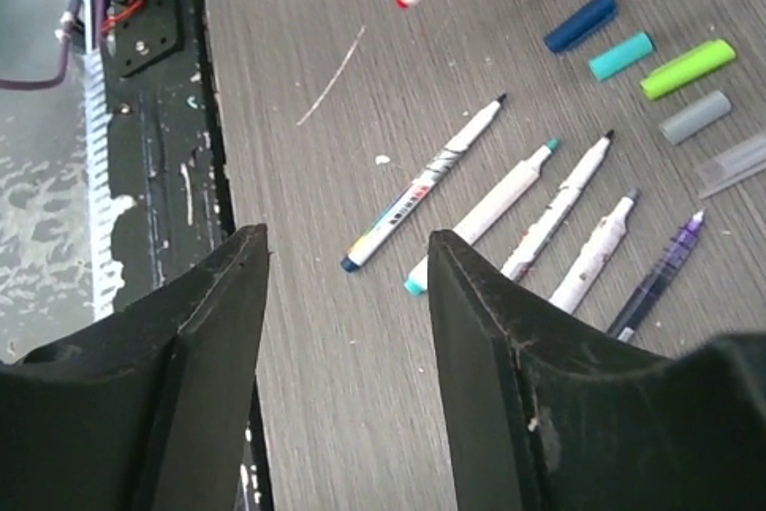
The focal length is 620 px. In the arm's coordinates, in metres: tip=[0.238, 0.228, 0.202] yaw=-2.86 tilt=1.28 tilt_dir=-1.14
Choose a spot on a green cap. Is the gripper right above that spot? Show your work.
Green cap: at (709, 56)
Spot straight below the gripper: (525, 327)
Offset right in the image: about 0.104 m
Offset up in the image: about 0.117 m
Image right, in the arm's axes = (cos(yaw), sin(yaw)) = (cos(-2.86), sin(-2.86)) = (-0.961, -0.278)
Image up, in the arm's axes = (-sin(yaw), cos(yaw)) = (0.278, -0.961)
Move = offset right * image right + offset up * image up = 0.104 * (-0.961, -0.278) + 0.117 * (0.278, -0.961) = (-0.067, -0.141) m
Goal = tip + move = (0.238, 0.228) + (-0.067, -0.141) = (0.171, 0.087) m
Distance to move = sqrt((-0.067)^2 + (-0.141)^2) = 0.156 m
Lined up (within 0.02 m)? 0.156 >= 0.02, so no
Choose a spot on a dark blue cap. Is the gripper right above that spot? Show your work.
Dark blue cap: at (597, 13)
Spot straight below the gripper: (525, 327)
Offset right in the image: about 0.058 m
Offset up in the image: about 0.156 m
Image right, in the arm's axes = (cos(yaw), sin(yaw)) = (cos(-2.86), sin(-2.86)) = (-0.961, -0.278)
Image up, in the arm's axes = (-sin(yaw), cos(yaw)) = (0.278, -0.961)
Move = offset right * image right + offset up * image up = 0.058 * (-0.961, -0.278) + 0.156 * (0.278, -0.961) = (-0.012, -0.166) m
Goal = tip + move = (0.238, 0.228) + (-0.012, -0.166) = (0.226, 0.062) m
Distance to move = sqrt((-0.012)^2 + (-0.166)^2) = 0.166 m
Lined up (within 0.02 m)? 0.166 >= 0.02, so no
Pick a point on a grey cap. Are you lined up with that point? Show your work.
Grey cap: at (714, 105)
Spot straight below the gripper: (525, 327)
Offset right in the image: about 0.101 m
Offset up in the image: about 0.093 m
Image right, in the arm's axes = (cos(yaw), sin(yaw)) = (cos(-2.86), sin(-2.86)) = (-0.961, -0.278)
Image up, in the arm's axes = (-sin(yaw), cos(yaw)) = (0.278, -0.961)
Move = offset right * image right + offset up * image up = 0.101 * (-0.961, -0.278) + 0.093 * (0.278, -0.961) = (-0.071, -0.117) m
Goal = tip + move = (0.238, 0.228) + (-0.071, -0.117) = (0.167, 0.111) m
Distance to move = sqrt((-0.071)^2 + (-0.117)^2) = 0.137 m
Lined up (within 0.02 m)? 0.137 >= 0.02, so no
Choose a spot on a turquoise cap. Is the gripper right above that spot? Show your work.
Turquoise cap: at (605, 65)
Spot straight below the gripper: (525, 327)
Offset right in the image: about 0.057 m
Offset up in the image: about 0.126 m
Image right, in the arm's axes = (cos(yaw), sin(yaw)) = (cos(-2.86), sin(-2.86)) = (-0.961, -0.278)
Image up, in the arm's axes = (-sin(yaw), cos(yaw)) = (0.278, -0.961)
Move = offset right * image right + offset up * image up = 0.057 * (-0.961, -0.278) + 0.126 * (0.278, -0.961) = (-0.020, -0.137) m
Goal = tip + move = (0.238, 0.228) + (-0.020, -0.137) = (0.218, 0.091) m
Distance to move = sqrt((-0.020)^2 + (-0.137)^2) = 0.138 m
Lined up (within 0.02 m)? 0.138 >= 0.02, so no
